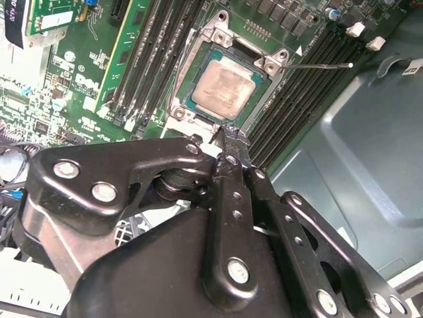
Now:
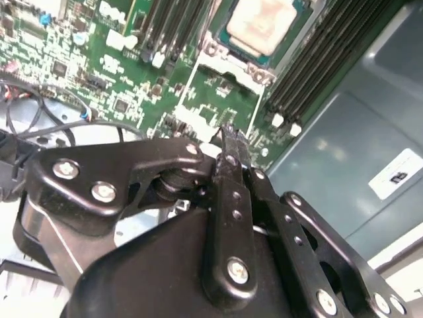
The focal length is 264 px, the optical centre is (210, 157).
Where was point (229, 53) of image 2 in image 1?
[195, 116]
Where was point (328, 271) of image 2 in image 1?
on the gripper
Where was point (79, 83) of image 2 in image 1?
[60, 139]
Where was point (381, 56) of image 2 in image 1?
[337, 120]
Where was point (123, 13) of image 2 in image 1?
[96, 83]
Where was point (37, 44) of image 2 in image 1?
[20, 108]
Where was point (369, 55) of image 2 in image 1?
[326, 118]
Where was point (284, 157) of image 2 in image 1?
hidden
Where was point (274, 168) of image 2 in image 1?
hidden
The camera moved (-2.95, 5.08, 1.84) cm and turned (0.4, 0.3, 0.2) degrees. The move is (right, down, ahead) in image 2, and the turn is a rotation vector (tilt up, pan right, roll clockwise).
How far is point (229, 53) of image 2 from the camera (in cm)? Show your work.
Same point in image 1: (195, 116)
Lens distortion: small
Corrected for the turn = (195, 116) rotated by (-0.4, -0.3, -0.2) degrees = (193, 118)
Disparity in y = 118 - 53 = 65 px
Pixels from centre = 118 - 157 = -39 px
Depth = (focal length * move down - pixels from centre * move ahead) / disparity = (264 * 5.08 - (-39) * 1.84) / 65 = (1341.12 - (-71.76)) / 65 = 1412.88 / 65 = 21.7 cm
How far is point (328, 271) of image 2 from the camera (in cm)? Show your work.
Same point in image 1: it moves with the camera, so can't triangulate
Depth: about 9.9 cm
